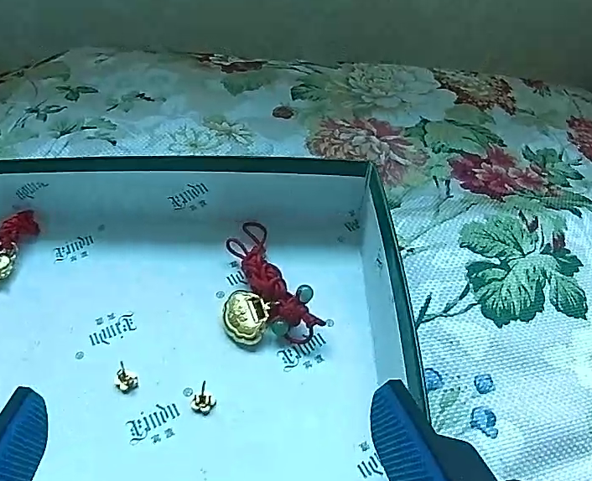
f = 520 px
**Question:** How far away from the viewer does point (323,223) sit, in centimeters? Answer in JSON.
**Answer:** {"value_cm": 22.4}

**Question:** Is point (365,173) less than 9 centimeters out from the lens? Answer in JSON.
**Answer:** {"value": false}

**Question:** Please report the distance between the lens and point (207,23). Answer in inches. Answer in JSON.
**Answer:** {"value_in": 16.2}

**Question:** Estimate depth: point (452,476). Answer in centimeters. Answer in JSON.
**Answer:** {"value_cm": 8.2}

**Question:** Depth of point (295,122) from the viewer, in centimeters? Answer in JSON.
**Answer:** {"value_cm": 31.7}

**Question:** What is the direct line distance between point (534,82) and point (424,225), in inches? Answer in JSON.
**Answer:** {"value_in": 10.0}

